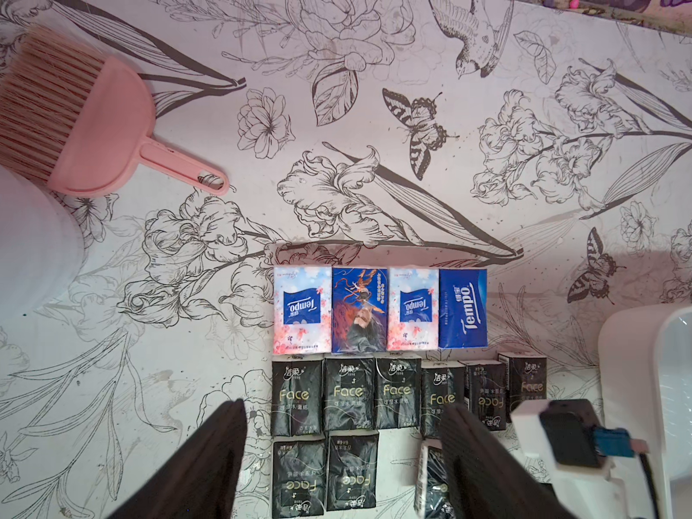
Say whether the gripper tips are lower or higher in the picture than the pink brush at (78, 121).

lower

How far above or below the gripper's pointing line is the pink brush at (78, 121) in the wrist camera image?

up 7.0 cm

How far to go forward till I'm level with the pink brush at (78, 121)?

21.0 cm

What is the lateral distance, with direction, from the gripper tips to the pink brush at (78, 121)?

left 23.0 cm

